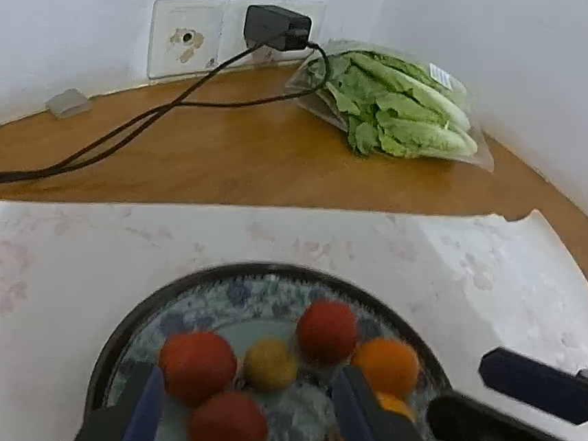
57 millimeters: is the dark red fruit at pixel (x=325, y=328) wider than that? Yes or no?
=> No
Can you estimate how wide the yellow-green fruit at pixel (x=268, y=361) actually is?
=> It's about 23 millimeters across.
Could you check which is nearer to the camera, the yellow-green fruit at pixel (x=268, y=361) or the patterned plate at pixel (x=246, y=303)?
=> The yellow-green fruit is closest.
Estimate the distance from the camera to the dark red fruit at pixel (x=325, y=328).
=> It's 192 millimeters away.
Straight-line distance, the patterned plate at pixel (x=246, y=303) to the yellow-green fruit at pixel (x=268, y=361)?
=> About 45 millimeters.
